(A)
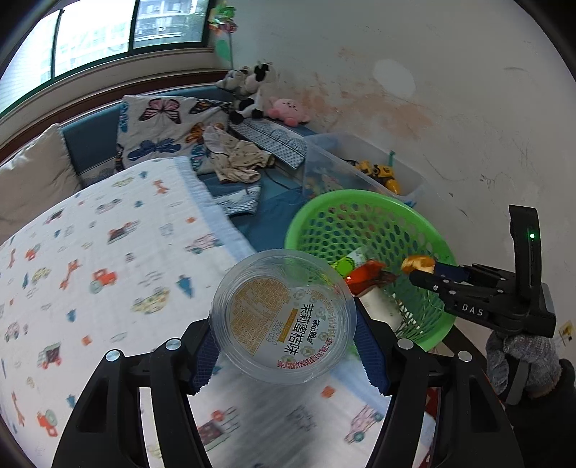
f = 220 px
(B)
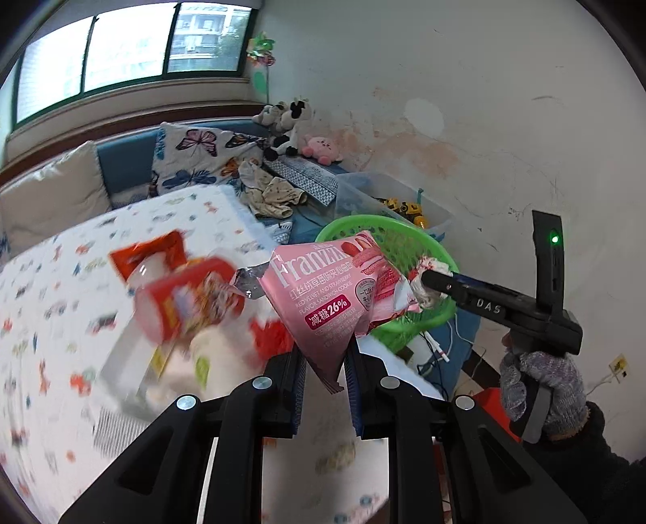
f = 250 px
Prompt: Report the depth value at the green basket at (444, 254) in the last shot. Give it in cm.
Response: 44.4 centimeters

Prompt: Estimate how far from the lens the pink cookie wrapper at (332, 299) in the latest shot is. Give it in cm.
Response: 11.2 centimeters

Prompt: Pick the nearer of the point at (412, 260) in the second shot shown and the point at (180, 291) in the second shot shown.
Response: The point at (180, 291) in the second shot shown

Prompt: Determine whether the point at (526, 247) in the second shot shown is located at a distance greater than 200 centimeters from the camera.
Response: No

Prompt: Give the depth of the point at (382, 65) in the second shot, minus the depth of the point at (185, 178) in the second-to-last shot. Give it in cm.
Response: 44.7 centimeters

